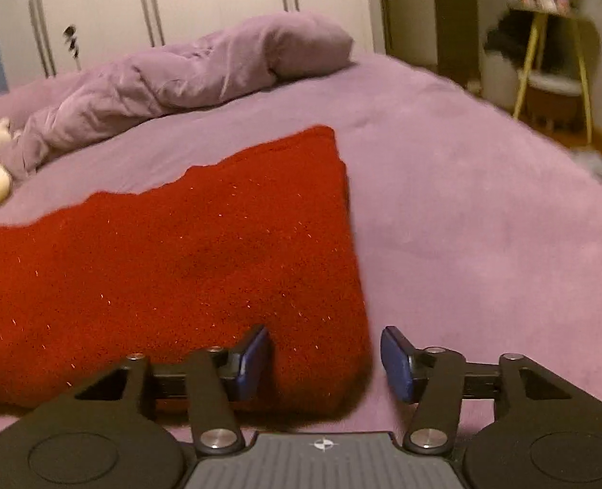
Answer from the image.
Is the gold-legged side table at 532,48 less than 300 cm from the camera?
Yep.

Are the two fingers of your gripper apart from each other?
Yes, there is a gap between the two fingers.

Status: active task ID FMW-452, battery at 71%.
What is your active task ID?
FMW-452

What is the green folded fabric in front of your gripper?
The folded fabric is red, not green.

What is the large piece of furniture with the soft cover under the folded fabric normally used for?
It is normally used for sleeping or resting on.

